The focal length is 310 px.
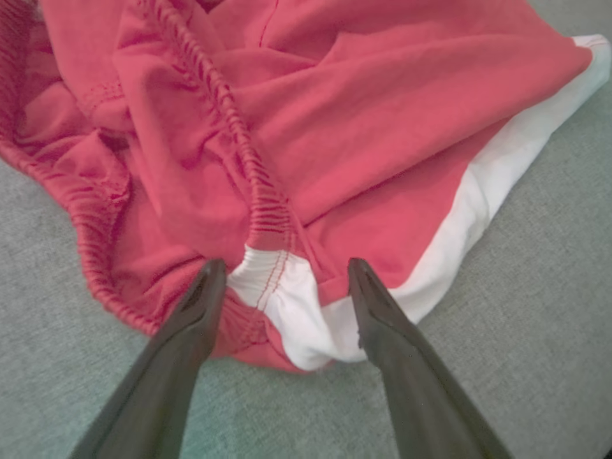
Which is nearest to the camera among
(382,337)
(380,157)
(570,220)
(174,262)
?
(382,337)

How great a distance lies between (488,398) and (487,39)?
0.488 feet

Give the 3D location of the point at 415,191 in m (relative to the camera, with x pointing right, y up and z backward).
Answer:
(0.046, 0.016, -0.134)

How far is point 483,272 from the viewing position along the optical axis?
0.134 meters

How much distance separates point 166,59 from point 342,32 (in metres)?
0.074

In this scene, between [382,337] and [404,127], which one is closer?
[382,337]

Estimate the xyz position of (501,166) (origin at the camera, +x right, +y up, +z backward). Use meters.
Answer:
(0.088, 0.028, -0.146)

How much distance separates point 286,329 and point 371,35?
0.418ft

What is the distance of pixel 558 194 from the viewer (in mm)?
159

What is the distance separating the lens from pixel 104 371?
3.64 inches

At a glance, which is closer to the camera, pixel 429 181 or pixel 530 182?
pixel 429 181

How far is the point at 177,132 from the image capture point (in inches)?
4.21

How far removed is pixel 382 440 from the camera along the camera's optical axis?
103 millimetres

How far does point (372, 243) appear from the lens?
0.122 m

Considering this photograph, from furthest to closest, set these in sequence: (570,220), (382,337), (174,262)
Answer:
(570,220), (174,262), (382,337)

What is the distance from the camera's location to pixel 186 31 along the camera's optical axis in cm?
10.4

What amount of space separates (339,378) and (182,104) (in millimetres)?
111

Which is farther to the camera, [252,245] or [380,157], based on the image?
[380,157]

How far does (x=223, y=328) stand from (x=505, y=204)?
0.137 meters

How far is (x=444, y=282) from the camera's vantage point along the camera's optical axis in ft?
0.386

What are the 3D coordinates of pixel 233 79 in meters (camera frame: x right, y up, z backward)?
(-0.027, 0.056, -0.116)

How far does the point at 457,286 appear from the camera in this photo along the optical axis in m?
0.129

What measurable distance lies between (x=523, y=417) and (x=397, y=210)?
0.092 meters
